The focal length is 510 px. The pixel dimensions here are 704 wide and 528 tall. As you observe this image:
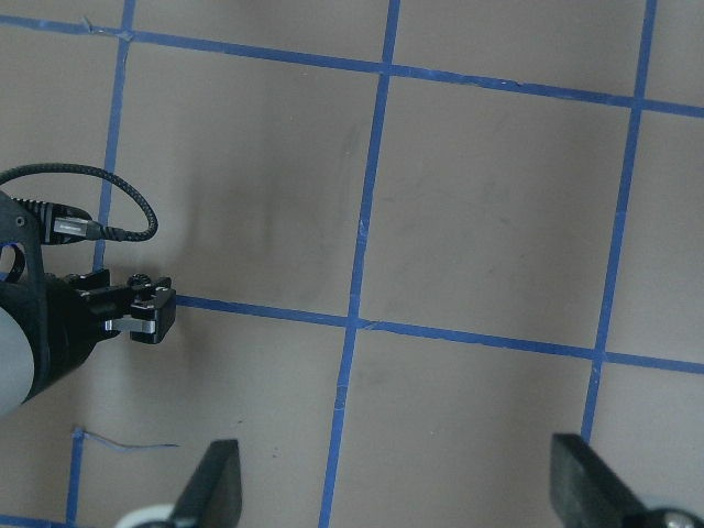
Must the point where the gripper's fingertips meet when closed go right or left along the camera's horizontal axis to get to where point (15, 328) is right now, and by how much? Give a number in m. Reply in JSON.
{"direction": "left", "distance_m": 0.210}

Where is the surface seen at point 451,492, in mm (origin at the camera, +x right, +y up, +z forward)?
(95, -222, 498)

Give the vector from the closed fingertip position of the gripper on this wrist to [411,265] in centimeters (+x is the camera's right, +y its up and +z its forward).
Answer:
(4.3, 5.6, 32.4)

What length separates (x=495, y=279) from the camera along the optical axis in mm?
485

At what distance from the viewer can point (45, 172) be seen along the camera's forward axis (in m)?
0.479

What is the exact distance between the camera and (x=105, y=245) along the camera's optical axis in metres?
0.484

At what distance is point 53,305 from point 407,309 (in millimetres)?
292

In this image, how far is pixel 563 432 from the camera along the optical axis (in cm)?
49.3

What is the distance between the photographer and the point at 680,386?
49.1 centimetres

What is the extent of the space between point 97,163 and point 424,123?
30.8cm

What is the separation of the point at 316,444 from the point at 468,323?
187mm

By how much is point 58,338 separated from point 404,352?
0.290m

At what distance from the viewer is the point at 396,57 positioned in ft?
1.553

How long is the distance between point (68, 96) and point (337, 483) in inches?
17.60

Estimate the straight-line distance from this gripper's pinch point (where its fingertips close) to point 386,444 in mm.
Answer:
355

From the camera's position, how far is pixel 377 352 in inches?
19.27

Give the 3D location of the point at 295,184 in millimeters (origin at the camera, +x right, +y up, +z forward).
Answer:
(-55, 75, 480)

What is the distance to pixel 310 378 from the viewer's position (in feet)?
1.612

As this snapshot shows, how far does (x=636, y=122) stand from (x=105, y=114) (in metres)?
0.496

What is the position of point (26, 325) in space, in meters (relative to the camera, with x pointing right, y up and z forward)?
(-0.197, -0.037, 0.306)

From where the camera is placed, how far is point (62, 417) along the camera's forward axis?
49.4cm

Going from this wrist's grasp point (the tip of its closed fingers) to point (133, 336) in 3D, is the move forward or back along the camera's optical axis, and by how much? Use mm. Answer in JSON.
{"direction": "forward", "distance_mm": 238}
